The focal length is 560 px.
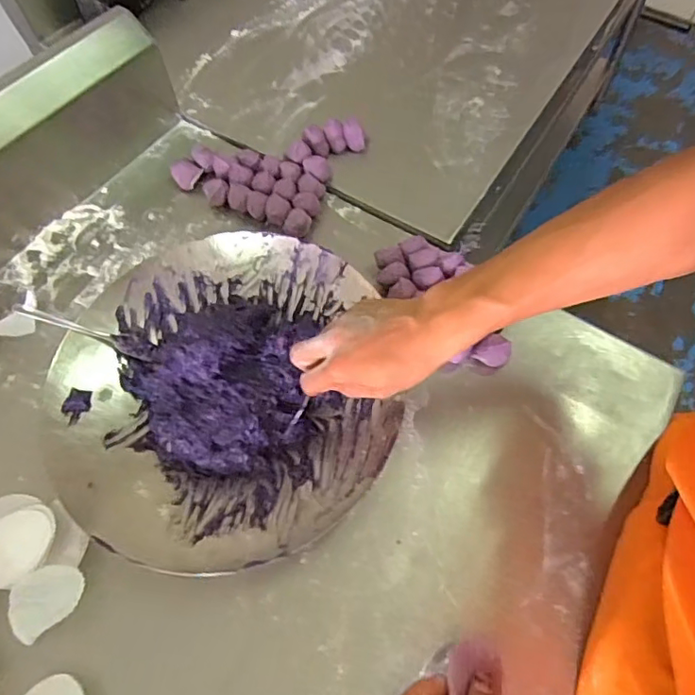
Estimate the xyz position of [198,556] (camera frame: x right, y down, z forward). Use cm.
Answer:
(-11.3, 15.8, 46.0)

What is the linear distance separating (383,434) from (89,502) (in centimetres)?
24.5

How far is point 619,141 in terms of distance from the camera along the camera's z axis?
2006mm

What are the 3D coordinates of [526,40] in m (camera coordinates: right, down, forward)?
(0.285, -0.489, 0.813)

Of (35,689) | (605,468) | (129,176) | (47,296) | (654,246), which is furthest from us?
(129,176)

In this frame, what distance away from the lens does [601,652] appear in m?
0.426

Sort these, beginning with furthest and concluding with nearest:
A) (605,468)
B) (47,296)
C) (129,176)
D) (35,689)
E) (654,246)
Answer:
(129,176) > (47,296) > (605,468) > (35,689) > (654,246)

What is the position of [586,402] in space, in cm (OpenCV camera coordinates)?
(24.7, 5.4, 56.3)

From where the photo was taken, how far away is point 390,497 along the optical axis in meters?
0.528

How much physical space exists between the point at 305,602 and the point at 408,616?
86 millimetres

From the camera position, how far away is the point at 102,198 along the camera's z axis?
2.274ft

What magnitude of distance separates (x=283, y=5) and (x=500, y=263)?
702 millimetres

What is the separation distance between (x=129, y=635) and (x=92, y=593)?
1.81 inches

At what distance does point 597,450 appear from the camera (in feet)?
1.770

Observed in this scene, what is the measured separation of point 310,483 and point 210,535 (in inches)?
3.48

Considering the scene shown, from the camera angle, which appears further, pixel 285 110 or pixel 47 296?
pixel 285 110

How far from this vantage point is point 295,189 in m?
0.658

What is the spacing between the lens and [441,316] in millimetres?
413

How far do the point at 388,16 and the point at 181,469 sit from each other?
2.439ft

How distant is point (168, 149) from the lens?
718 millimetres

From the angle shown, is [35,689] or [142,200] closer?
[35,689]

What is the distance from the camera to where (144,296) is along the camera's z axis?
574mm

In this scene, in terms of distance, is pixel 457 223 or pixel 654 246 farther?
pixel 457 223
